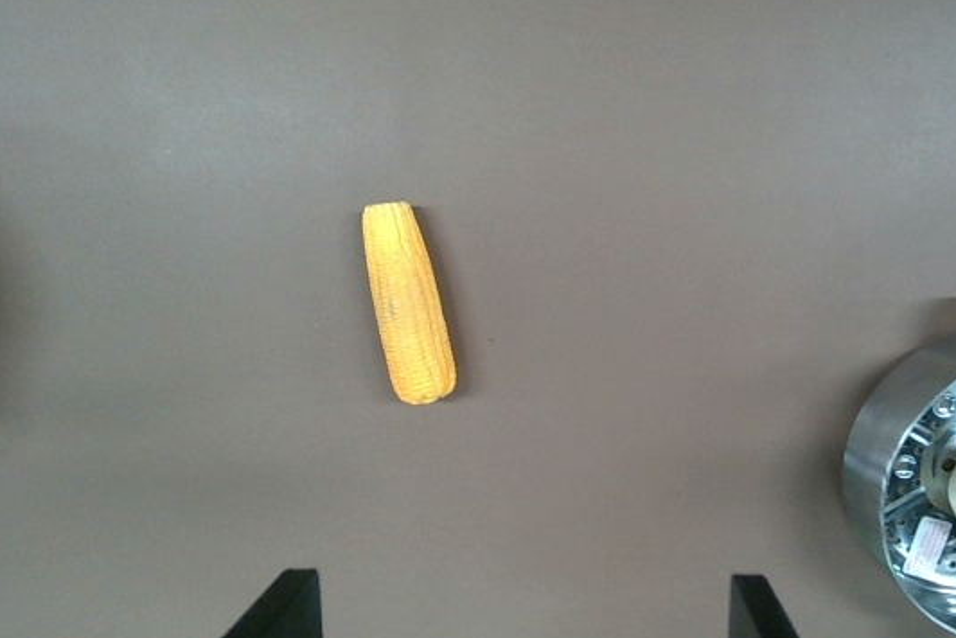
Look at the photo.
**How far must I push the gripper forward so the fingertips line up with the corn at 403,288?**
35.6 cm

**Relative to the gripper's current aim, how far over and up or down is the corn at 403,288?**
Left: 11.4 cm, up: 5.5 cm

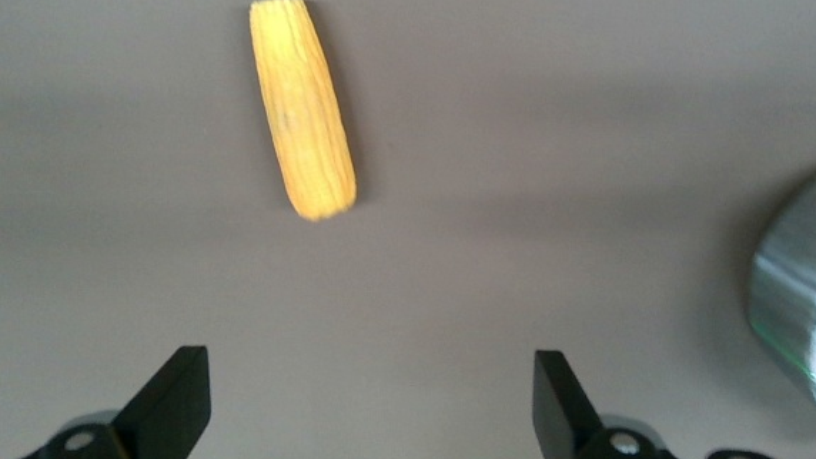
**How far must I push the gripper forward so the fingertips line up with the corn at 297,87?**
21.0 cm

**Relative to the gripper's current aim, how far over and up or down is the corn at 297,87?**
Left: 6.3 cm, up: 8.5 cm

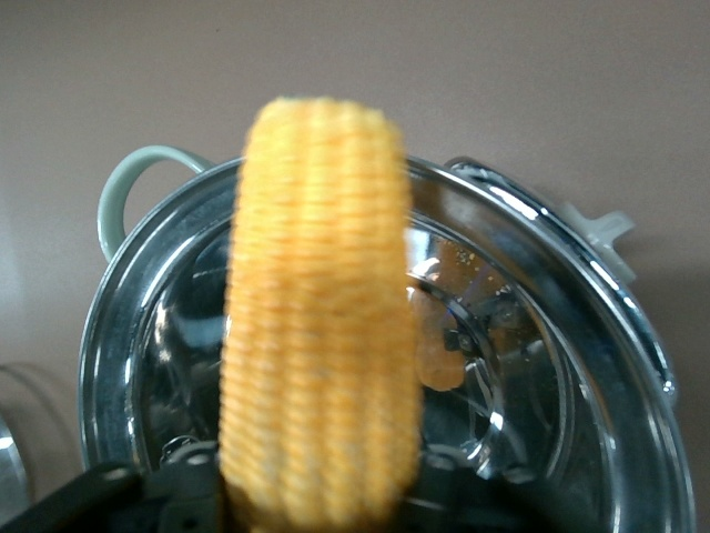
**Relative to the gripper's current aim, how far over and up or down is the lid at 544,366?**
Right: 8.0 cm, up: 2.4 cm

